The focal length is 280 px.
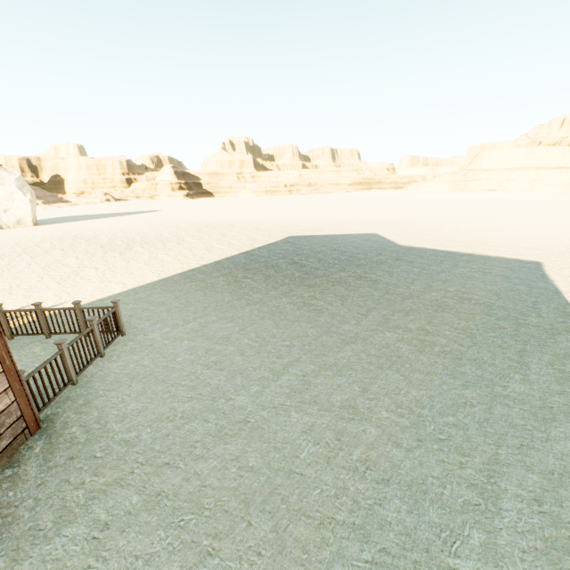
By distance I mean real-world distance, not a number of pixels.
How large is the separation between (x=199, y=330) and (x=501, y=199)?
195ft

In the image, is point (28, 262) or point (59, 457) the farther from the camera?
point (28, 262)

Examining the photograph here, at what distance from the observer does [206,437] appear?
4.53 metres

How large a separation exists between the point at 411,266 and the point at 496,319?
5.41 metres

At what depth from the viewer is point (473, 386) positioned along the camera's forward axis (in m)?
5.46

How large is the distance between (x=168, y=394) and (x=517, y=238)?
22.4 m

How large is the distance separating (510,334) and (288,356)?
573 centimetres

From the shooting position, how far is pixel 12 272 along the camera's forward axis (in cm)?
1394

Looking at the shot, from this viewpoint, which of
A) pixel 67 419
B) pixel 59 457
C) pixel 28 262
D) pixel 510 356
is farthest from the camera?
pixel 28 262

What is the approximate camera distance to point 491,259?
548 inches

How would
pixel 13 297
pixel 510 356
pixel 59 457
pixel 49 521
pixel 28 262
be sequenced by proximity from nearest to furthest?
1. pixel 49 521
2. pixel 59 457
3. pixel 510 356
4. pixel 13 297
5. pixel 28 262

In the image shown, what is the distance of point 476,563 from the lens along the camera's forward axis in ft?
9.72

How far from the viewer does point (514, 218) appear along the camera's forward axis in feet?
89.9

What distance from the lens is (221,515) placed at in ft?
11.3

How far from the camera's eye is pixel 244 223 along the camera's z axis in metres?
29.0

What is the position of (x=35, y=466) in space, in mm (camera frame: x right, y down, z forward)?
(-3626, 2631, 4137)

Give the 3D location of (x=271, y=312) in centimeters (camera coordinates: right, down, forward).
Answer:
(-43, 85, 889)

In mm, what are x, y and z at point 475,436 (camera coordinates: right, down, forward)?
(2942, 2350, 4410)

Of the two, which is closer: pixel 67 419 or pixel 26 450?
pixel 26 450

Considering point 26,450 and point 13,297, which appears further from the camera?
point 13,297

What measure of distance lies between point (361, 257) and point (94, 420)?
42.4ft

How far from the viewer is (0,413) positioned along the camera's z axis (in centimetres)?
414

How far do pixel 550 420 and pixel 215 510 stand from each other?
535 centimetres
